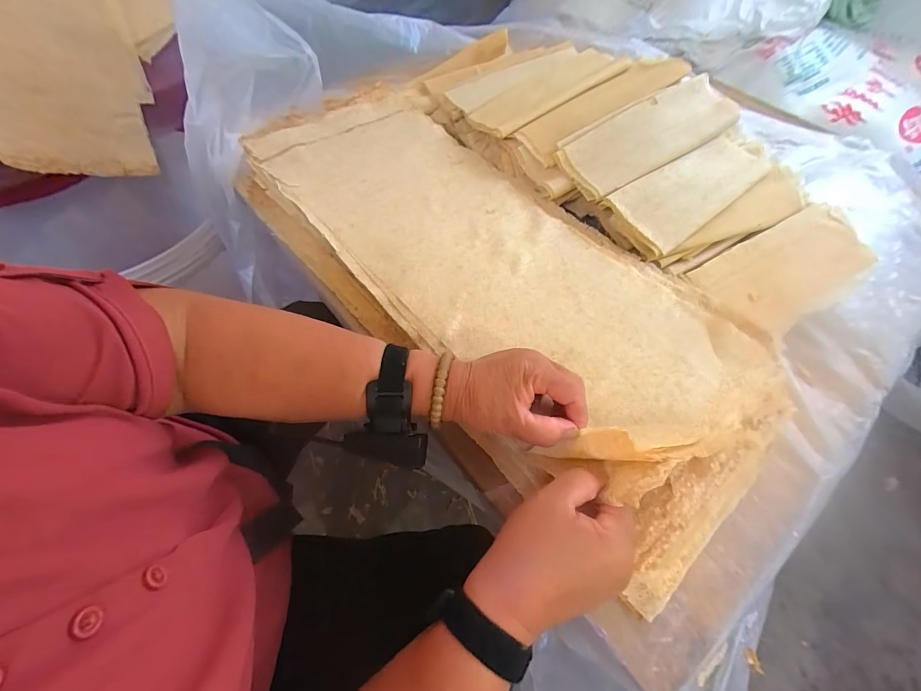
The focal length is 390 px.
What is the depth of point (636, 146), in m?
0.54
